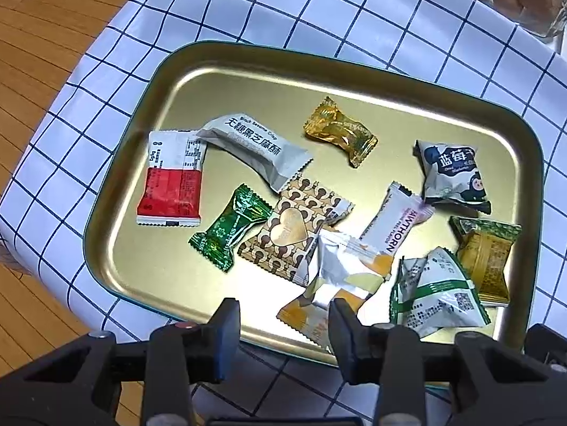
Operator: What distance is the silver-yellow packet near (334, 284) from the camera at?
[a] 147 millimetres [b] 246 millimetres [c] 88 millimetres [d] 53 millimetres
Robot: b
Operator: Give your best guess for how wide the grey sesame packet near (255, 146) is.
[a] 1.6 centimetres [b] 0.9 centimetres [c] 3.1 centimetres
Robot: c
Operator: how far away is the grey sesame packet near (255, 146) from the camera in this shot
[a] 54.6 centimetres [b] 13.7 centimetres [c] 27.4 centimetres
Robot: c
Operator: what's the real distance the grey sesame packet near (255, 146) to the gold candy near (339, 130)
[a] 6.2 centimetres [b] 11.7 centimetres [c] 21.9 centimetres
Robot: a
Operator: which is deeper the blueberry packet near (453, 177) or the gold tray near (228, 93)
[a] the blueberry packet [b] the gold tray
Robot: b
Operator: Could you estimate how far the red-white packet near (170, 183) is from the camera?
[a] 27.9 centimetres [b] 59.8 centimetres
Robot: a
